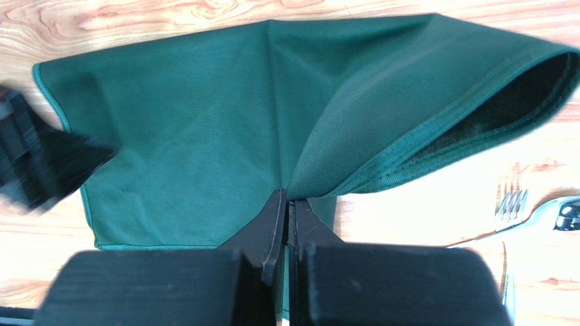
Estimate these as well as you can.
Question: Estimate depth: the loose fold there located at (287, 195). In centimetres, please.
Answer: 13.5 cm

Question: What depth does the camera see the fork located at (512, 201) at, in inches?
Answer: 10.8 in

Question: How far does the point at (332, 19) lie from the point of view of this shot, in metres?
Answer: 0.259 m

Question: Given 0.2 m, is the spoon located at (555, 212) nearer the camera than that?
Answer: nope

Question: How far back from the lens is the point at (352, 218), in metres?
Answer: 0.305 m

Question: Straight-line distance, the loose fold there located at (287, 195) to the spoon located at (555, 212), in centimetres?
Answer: 28.1 cm

